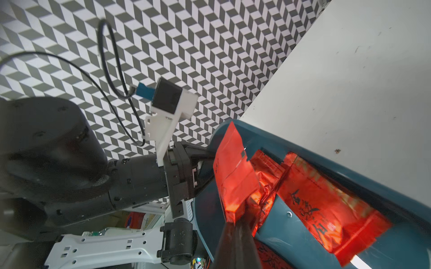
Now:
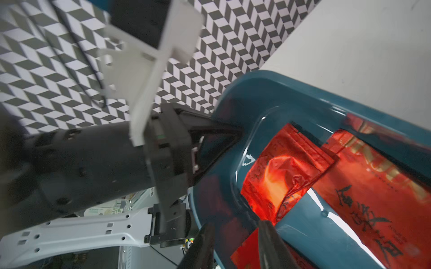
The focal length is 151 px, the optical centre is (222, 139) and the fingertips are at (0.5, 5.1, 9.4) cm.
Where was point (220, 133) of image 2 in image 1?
[212, 159]
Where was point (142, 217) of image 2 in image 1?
[155, 235]
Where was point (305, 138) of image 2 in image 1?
[269, 158]
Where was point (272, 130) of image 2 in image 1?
[249, 155]
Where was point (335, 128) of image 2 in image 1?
[287, 151]
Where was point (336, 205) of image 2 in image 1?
[290, 205]
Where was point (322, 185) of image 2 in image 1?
[283, 191]
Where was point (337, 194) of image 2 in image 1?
[291, 196]
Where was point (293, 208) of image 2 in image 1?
[270, 213]
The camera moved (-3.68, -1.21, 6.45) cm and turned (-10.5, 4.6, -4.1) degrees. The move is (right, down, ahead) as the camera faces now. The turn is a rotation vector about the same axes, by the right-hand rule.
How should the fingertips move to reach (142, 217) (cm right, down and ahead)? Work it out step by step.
Match in image 1: (155, 235)
Lens distortion: small, but non-square pixels can throw off triangulation
Depth ≈ 29.1 cm
Right of the camera ≈ -15.6 cm
Down from the camera ≈ 14.2 cm
Offset = (right, down, depth) − fingertips = (-15.6, 14.2, 29.1) − (0.5, 5.1, 9.4) = (-16.1, 9.1, 19.7) cm
Would the fingertips close on that exact spot? no
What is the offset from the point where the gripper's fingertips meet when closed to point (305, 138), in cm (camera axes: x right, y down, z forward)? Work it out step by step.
Match in image 1: (269, 158)
Lens distortion: small
Corrected for the turn = (269, 158) rotated by (10.5, -4.6, 4.1) degrees = (255, 133)
Disparity in x = 255 − 305 = -50 px
Pixels from centre = 255 − 222 = 33 px
Depth = (focal length × move right − pixels from centre × move ahead) ÷ disparity = (151 × (-3.68) − 33 × 6.45) ÷ (-50) = (-555.68 − 212.85) ÷ (-50) = -768.53 ÷ (-50) = 15.4 cm
Right of the camera = (x − centre x) × depth ÷ focal length = (305 − 222) × 15.4 ÷ 151 = 8.5 cm
Down from the camera = (y − centre y) × depth ÷ focal length = (138 − 139) × 15.4 ÷ 151 = -0.1 cm
Offset = (right, down, depth) − fingertips = (8.5, -0.1, 15.4) − (0.5, 5.1, 9.4) = (8.0, -5.2, 6.0) cm
Would the fingertips close on that exact spot? no
